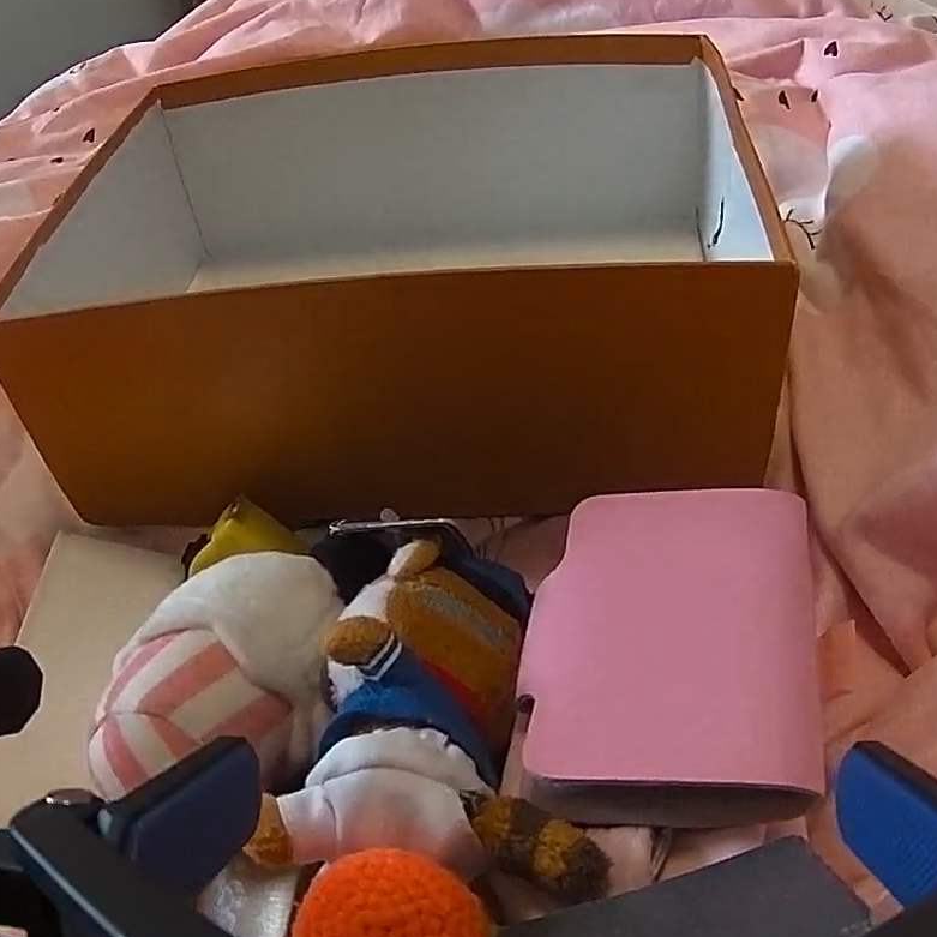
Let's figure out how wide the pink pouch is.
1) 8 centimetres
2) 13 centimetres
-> 1
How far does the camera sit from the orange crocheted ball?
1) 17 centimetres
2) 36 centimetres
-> 1
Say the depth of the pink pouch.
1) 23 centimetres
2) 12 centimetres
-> 1
